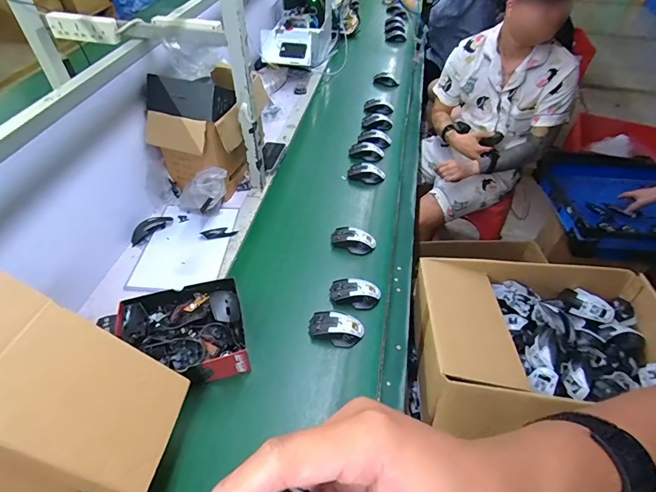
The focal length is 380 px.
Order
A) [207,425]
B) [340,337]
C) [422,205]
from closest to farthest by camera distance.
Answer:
[207,425]
[340,337]
[422,205]

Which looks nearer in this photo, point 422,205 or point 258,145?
point 258,145

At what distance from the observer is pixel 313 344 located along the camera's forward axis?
0.820 meters

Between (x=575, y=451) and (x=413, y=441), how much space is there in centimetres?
12.3

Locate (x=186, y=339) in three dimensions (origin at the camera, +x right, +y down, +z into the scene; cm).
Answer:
(-26.8, 17.7, 71.7)

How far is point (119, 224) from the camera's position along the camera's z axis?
3.217 ft

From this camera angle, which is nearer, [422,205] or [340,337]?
[340,337]

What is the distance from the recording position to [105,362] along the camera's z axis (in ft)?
1.831

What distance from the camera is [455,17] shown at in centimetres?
208.5

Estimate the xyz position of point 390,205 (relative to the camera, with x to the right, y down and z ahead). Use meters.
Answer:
(0.184, -0.119, 1.120)

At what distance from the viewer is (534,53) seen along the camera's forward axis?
122.6 centimetres

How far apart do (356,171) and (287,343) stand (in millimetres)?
618

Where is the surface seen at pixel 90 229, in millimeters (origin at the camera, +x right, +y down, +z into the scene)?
(-572, -39, 910)

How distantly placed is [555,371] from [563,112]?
904mm

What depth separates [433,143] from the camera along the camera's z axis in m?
1.582

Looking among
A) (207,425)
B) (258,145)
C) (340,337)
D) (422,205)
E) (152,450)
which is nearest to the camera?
(152,450)

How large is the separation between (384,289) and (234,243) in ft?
1.374

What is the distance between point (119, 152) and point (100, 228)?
19.6cm

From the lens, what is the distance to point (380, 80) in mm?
1711

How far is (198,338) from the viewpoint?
28.47 inches

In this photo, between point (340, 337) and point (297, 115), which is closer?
point (340, 337)

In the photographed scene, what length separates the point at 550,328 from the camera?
0.806 metres

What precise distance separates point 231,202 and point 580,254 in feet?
4.264
